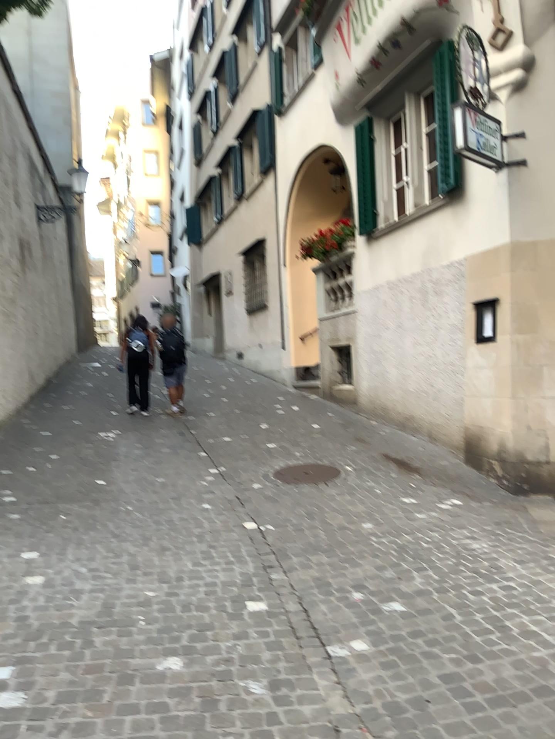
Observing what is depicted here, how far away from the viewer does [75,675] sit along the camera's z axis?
8.34 feet

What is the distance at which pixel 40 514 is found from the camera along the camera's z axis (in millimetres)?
4844

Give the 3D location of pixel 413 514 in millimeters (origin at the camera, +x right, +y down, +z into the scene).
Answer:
(1077, 1200, 4824)

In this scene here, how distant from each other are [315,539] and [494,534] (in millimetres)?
1257

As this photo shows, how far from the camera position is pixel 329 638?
2920 millimetres

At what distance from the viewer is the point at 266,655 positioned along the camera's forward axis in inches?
109

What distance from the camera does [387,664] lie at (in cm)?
266

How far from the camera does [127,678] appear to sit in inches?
99.7

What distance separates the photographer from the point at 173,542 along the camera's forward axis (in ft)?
13.9

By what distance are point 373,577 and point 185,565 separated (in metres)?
1.15

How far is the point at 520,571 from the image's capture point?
3611 millimetres

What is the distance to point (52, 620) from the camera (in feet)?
9.91

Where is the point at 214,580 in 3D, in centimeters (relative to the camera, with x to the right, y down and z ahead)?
(-37, 128, 360)

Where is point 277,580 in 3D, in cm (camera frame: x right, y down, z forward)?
(1, 129, 362)

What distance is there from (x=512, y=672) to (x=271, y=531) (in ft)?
7.31
